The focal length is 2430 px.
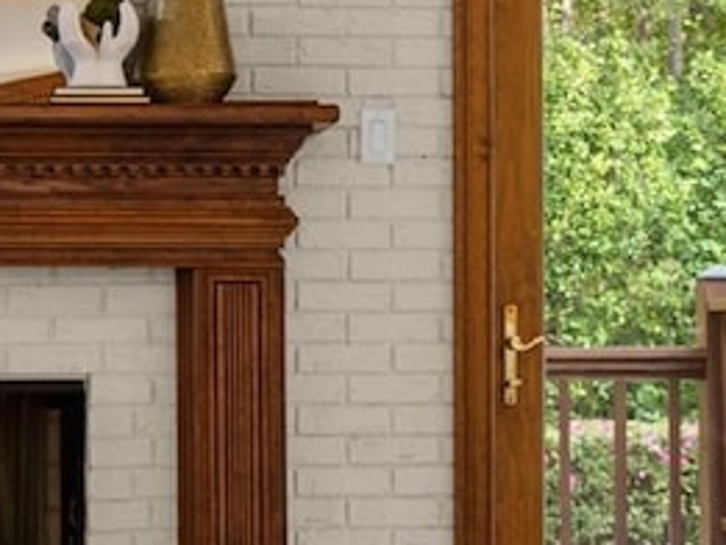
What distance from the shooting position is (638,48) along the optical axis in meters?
5.34

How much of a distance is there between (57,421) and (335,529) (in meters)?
0.63

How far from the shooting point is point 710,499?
5.36 m

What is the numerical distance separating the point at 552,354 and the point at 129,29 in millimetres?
1174

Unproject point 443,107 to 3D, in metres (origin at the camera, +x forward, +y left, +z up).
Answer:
(5.08, -0.17, 0.34)

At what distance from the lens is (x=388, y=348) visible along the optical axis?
5.03 meters

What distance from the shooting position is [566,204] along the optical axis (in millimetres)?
5291

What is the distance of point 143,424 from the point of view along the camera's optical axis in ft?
16.3

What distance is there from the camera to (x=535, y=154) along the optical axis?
5.26m

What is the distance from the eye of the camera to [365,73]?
5.06 m

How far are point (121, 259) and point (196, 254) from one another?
0.49ft

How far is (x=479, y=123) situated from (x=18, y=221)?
3.27 ft

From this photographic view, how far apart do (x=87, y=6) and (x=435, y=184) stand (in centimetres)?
81

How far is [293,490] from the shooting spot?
499 centimetres

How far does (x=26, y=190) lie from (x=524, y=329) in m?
1.14

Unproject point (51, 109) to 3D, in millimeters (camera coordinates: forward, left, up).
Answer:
(4686, 601, 315)

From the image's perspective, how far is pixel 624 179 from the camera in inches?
210

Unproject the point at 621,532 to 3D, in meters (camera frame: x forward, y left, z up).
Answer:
(5.32, -0.56, -0.57)
